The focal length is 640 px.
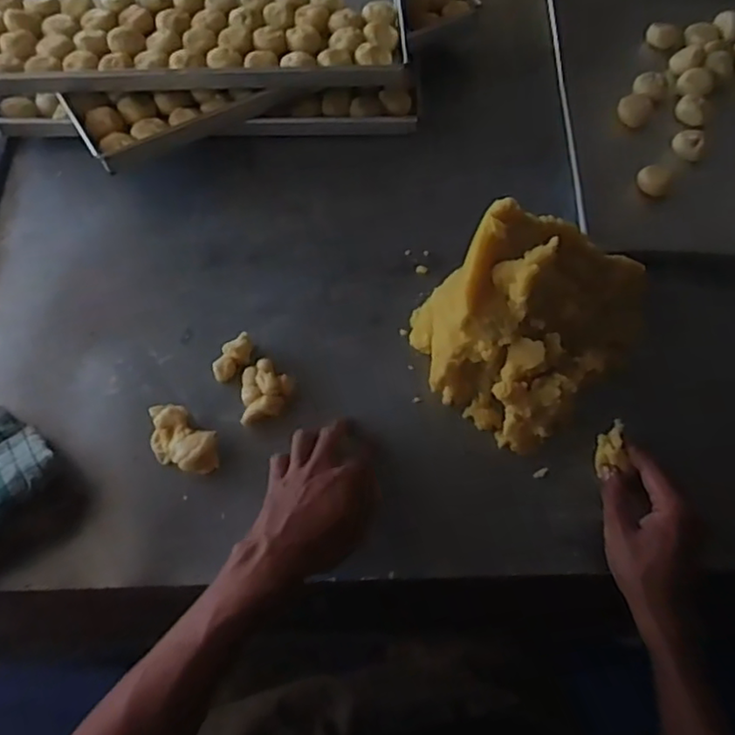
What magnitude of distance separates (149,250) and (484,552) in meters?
0.466

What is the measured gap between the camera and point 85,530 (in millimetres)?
547

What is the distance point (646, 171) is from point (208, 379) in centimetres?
52.7

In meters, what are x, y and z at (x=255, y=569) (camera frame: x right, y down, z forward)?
(-0.077, 0.139, 0.440)

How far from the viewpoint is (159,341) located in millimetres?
648

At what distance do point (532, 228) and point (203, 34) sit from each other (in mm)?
455

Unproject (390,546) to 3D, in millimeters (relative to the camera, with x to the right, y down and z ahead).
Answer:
(20, 153, 545)

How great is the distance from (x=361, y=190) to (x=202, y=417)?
32.2 centimetres

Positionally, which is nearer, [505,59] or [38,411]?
[38,411]

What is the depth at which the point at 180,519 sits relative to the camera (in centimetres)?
55.7

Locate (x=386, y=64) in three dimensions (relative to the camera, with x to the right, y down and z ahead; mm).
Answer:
(21, -338, 711)

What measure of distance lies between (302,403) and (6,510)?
0.858 feet

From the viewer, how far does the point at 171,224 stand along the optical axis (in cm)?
71.0

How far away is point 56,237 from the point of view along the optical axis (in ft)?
2.269

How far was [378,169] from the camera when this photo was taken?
749 mm

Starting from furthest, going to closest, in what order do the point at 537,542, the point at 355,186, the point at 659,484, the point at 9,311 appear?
1. the point at 355,186
2. the point at 9,311
3. the point at 537,542
4. the point at 659,484

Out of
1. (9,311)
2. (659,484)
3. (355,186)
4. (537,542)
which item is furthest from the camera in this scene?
(355,186)

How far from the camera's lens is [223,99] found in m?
0.726

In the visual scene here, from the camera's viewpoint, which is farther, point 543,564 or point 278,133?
point 278,133

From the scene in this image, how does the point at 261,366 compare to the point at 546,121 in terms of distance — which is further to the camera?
the point at 546,121

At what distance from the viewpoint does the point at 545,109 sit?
76.3 cm

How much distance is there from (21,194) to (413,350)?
0.477 meters

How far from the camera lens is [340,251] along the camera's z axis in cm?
70.5
